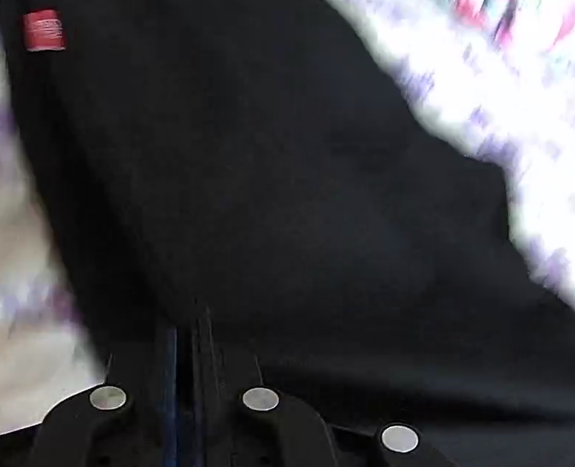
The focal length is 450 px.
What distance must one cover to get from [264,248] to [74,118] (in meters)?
0.096

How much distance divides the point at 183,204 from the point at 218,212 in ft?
0.046

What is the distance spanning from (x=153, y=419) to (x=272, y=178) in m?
0.130

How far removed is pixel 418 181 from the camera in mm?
235

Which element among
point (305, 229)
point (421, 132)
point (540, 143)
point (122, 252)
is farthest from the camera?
point (540, 143)

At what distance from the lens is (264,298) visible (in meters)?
0.163

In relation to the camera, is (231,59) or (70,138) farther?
(231,59)

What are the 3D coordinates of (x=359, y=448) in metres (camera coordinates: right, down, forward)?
(0.015, 0.039, 0.076)

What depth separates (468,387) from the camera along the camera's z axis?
175mm

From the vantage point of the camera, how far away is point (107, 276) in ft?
0.486

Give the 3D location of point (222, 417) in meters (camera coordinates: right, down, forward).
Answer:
(-0.011, 0.034, 0.078)

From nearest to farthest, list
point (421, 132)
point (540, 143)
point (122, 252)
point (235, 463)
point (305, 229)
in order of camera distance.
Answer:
point (235, 463), point (122, 252), point (305, 229), point (421, 132), point (540, 143)

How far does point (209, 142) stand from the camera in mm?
188

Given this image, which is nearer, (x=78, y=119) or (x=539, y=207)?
(x=78, y=119)

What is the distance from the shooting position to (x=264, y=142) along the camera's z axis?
0.654ft

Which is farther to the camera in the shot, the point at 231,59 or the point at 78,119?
the point at 231,59

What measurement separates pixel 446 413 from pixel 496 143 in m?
0.232

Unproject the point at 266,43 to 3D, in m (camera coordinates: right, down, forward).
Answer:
(-0.009, -0.110, 0.246)

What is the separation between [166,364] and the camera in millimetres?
89

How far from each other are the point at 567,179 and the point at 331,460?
387 millimetres

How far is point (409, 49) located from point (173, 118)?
0.763 ft

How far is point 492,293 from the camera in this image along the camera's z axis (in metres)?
0.215

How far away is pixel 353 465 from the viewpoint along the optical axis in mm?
73
